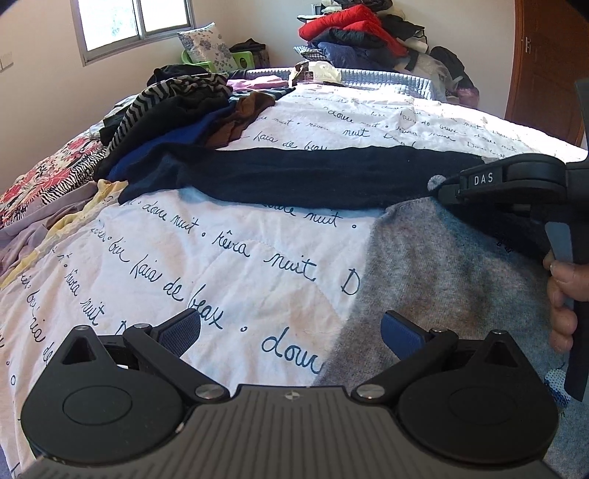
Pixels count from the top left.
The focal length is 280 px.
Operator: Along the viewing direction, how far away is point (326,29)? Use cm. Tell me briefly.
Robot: 138.8 cm, roughly.
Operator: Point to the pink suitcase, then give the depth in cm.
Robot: I don't see any pink suitcase in this image.
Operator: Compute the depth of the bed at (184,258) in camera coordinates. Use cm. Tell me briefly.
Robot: 23.8 cm or so.
